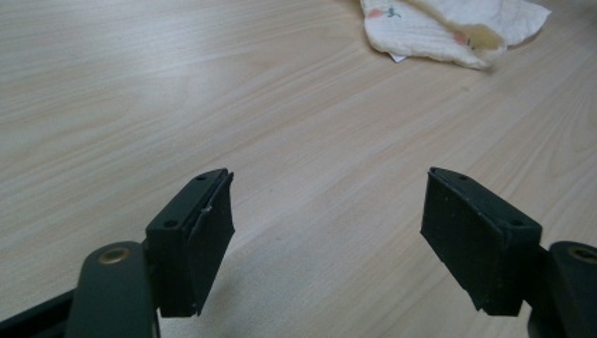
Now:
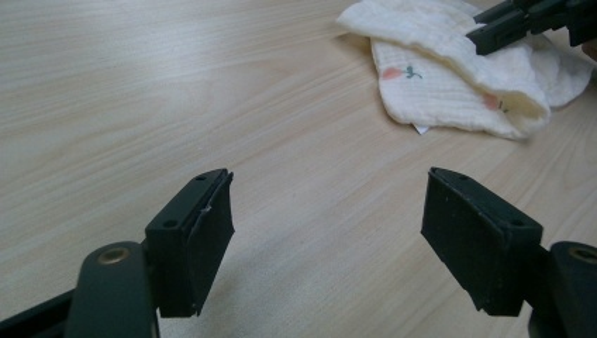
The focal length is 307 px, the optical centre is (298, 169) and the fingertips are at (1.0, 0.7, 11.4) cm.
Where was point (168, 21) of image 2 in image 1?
[144, 16]
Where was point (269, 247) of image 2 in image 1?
[261, 242]
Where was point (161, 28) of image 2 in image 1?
[136, 23]
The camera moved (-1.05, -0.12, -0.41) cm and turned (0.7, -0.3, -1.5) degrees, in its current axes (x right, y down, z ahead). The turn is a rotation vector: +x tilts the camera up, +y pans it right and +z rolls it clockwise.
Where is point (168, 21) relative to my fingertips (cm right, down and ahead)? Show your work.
Match in image 1: (144, 16)
Lens distortion: small
Without the rotation = (144, 16) rotated by (-0.7, 0.3, 1.5) degrees = (151, 17)
Disparity in x = 151 - 168 = -17 px
Pixels from centre = 151 - 298 = -147 px
Depth = (focal length * move right - pixels from centre * move ahead) / disparity = (307 * (-1.05) - (-147) * (-0.41)) / (-17) = (-322.35 - 60.27) / (-17) = -382.62 / (-17) = 22.5 cm
Right of the camera: about -9.7 cm
Down from the camera: about -10.9 cm
From the fingertips = (right, down, depth) - fingertips = (-9.7, -10.9, 22.5) - (1.0, 0.7, 11.4) = (-10.7, -11.6, 11.1) cm
Between the fingers? no
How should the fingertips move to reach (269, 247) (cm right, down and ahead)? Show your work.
Match in image 1: (261, 242)
Lens distortion: small
Without the rotation = (261, 242) rotated by (-0.7, 0.3, 1.5) degrees = (261, 245)
Disparity in x = 261 - 269 = -8 px, too small to triangulate
Depth by eye: about 13.9 cm
Right of the camera = (x - centre x) * depth / focal length = (269 - 298) * 13.9 / 307 = -1.3 cm
Down from the camera = (y - centre y) * depth / focal length = (247 - 169) * 13.9 / 307 = 3.5 cm
From the fingertips = (right, down, depth) - fingertips = (-1.3, 3.5, 13.9) - (1.0, 0.7, 11.4) = (-2.3, 2.8, 2.5) cm
Between the fingers? no
